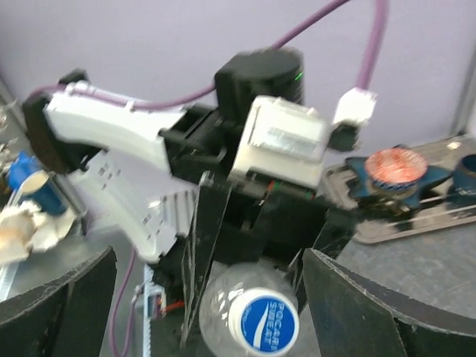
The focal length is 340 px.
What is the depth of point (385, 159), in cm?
76.1
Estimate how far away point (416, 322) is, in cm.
7.2
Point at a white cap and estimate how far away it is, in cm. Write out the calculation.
Position in the image: (263, 323)
Edge pixels: (238, 296), (290, 347)
Span in pixels = sqrt((290 - 238)^2 + (347 - 296)^2) = 73 px
True span: about 3.2 cm
Distance from the camera = focal length * true span / span in pixels = 340 * 3.2 / 73 = 14.9 cm
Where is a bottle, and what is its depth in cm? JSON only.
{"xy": [247, 314], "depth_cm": 15.2}
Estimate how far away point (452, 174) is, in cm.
71.2
